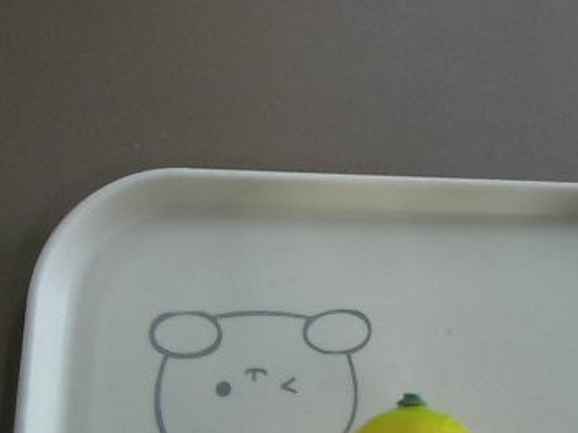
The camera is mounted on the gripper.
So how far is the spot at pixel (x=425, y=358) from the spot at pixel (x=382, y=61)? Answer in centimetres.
9.4 centimetres.
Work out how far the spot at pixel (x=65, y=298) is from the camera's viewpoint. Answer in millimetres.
204 millimetres.
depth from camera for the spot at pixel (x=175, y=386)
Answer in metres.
0.207 metres.
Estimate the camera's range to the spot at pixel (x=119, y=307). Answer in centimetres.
21.0 centimetres.
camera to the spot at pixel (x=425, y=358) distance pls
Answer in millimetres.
220 millimetres.
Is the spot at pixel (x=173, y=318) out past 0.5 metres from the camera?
No.
